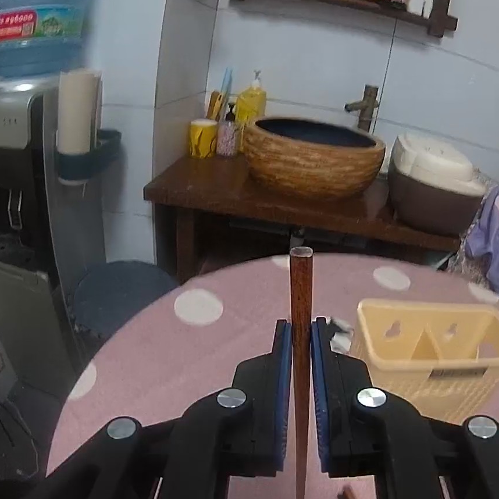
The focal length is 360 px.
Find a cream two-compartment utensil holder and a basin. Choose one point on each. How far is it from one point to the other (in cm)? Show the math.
Cream two-compartment utensil holder: at (440, 348), depth ≈ 31.4 cm
Basin: at (313, 156), depth ≈ 78.3 cm
Offset across the image ≈ 30.9 cm
Depth offset = 78.3 - 31.4 = 46.9 cm
Total distance = √(offset across the image² + depth offset²) = √(30.9² + 46.9²) = 56.2 cm
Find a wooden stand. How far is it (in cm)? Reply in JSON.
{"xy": [242, 192], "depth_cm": 85.1}
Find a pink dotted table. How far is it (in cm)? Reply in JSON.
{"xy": [196, 331], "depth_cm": 43.3}
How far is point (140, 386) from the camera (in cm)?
33.8
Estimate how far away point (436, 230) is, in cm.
81.3
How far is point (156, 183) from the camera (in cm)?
82.4
